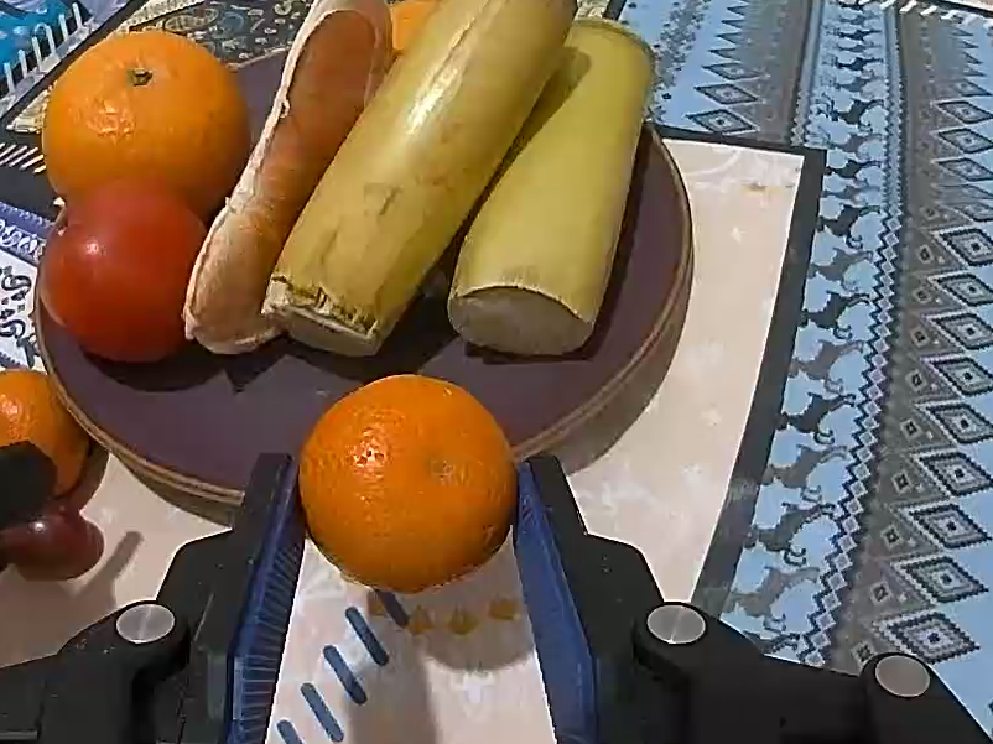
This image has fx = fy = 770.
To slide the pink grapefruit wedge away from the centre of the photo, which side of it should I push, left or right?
right
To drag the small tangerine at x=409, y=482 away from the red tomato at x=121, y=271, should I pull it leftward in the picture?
no
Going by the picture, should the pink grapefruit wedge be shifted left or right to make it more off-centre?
left
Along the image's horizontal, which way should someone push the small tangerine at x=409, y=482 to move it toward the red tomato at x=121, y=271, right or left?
left
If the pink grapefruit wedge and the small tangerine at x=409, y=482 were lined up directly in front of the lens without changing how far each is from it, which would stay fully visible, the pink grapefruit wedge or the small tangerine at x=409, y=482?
the small tangerine
